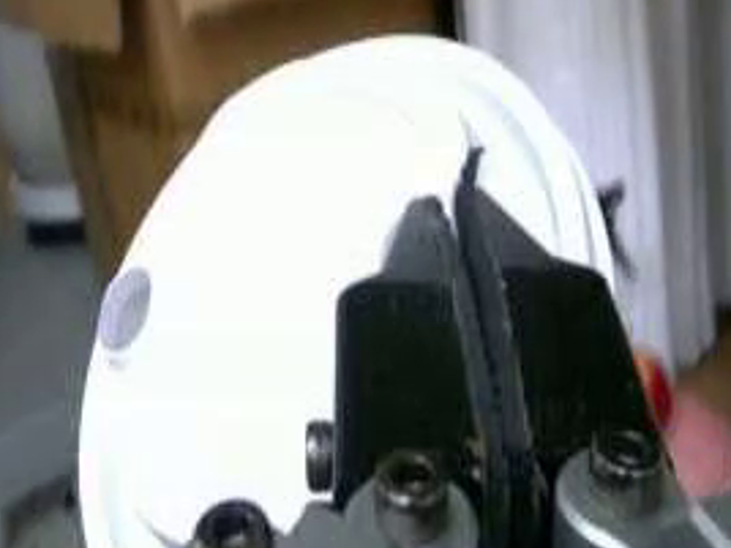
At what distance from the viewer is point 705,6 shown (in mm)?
948

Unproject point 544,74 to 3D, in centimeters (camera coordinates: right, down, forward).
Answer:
(18.1, -15.3, 89.2)

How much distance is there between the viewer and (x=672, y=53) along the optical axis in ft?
2.954

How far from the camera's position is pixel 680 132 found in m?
0.931

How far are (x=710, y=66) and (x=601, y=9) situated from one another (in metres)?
0.194

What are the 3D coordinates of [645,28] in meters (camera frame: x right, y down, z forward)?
(0.276, -0.183, 0.864)

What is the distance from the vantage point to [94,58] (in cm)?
106.7

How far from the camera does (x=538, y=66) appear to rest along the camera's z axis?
906 millimetres

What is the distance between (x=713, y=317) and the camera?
109.1 centimetres

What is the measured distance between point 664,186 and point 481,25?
0.238m

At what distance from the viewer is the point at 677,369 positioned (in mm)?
1031

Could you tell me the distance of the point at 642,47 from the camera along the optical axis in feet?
2.831

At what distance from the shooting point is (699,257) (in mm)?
1011

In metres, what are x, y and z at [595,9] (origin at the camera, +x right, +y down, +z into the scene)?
(0.230, -0.199, 0.874)
